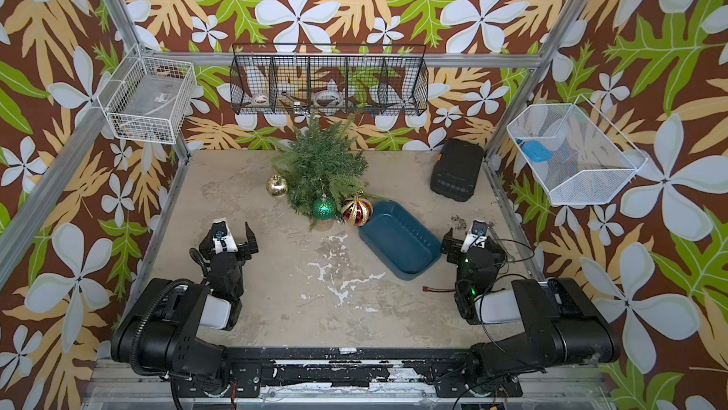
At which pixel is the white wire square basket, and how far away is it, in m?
(150, 99), 0.875 m
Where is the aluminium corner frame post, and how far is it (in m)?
(81, 131), 0.707 m
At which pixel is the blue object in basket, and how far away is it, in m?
(535, 150), 0.877 m
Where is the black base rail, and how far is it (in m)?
(251, 372), 0.763 m
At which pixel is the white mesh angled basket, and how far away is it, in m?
(590, 160), 0.795 m
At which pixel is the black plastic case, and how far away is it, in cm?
(456, 166), 115.0 cm
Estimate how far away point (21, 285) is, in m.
0.578
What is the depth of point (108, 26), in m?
0.832
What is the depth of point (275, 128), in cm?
118.7
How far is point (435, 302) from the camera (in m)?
0.887
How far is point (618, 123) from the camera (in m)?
0.720
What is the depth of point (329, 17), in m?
0.874
